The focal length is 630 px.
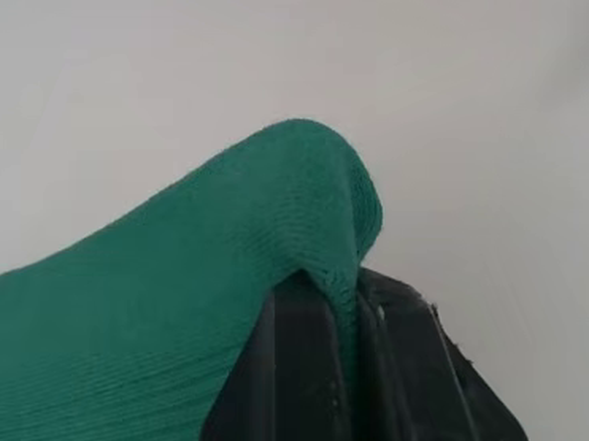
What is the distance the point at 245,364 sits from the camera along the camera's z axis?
0.069 meters

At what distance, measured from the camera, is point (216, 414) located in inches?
2.59

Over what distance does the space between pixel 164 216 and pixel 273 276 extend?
3.9cm

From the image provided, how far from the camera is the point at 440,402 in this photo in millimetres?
63

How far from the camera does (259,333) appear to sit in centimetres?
7.1

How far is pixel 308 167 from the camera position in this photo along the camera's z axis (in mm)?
100

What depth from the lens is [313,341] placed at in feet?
0.225

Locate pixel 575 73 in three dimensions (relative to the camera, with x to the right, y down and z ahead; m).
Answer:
(0.103, -0.054, 0.232)

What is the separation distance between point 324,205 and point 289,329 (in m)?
0.028

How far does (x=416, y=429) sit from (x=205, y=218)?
0.213 feet

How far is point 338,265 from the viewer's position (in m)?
0.083

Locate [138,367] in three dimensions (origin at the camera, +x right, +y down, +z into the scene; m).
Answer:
(-0.026, 0.025, 0.104)

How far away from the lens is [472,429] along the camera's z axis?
0.062m

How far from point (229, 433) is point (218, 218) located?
5.4cm

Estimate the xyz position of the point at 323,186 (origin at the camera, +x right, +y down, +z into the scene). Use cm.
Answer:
(0.4, -0.5, 9.6)

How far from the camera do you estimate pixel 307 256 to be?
86 mm

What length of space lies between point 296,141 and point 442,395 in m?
0.053
